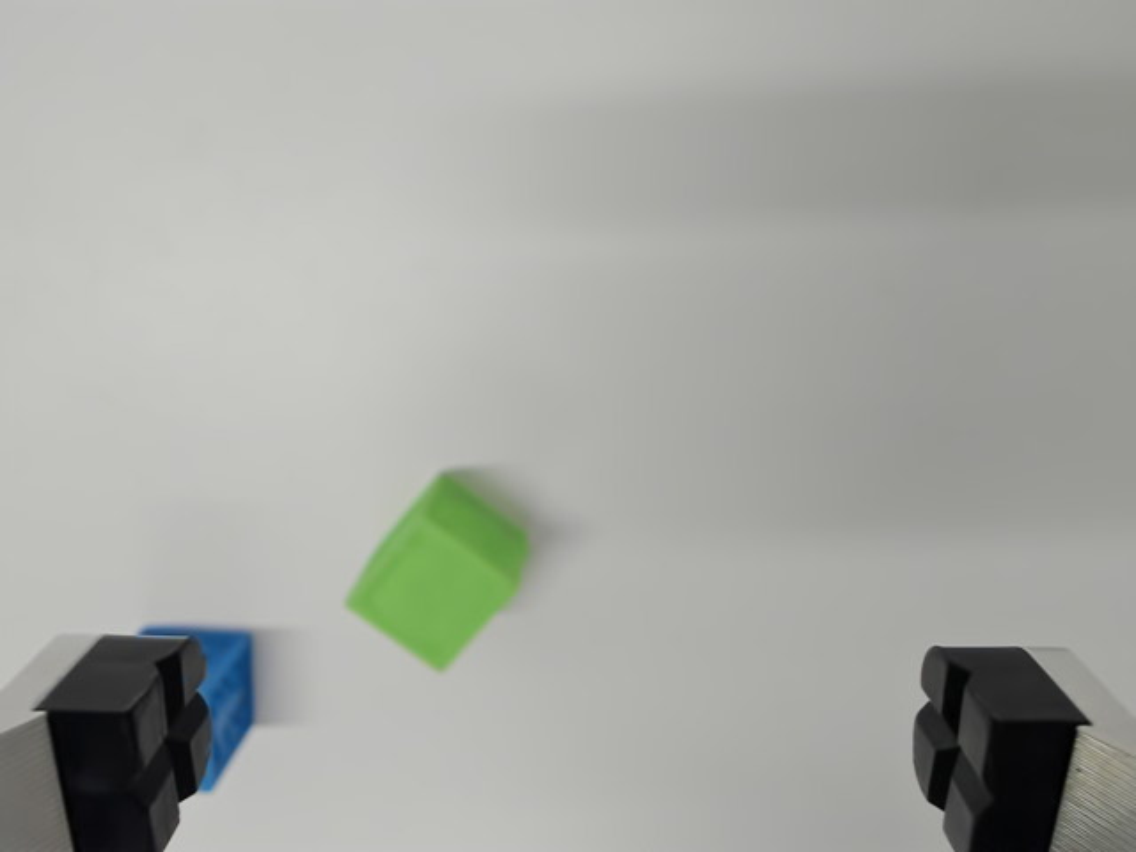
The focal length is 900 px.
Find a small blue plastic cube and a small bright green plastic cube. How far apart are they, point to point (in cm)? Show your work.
Small blue plastic cube: at (222, 693), depth ≈ 42.0 cm
Small bright green plastic cube: at (441, 570), depth ≈ 38.4 cm
Gap across the image ≈ 12.4 cm
Depth gap = 42.0 - 38.4 = 3.6 cm
Total distance = √(gap across the image² + depth gap²) = √(12.4² + 3.6²) = 12.9 cm
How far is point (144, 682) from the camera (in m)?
0.09
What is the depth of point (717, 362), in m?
0.41
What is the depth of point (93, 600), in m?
0.45
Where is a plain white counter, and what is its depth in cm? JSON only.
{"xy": [746, 267], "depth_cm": 40.1}
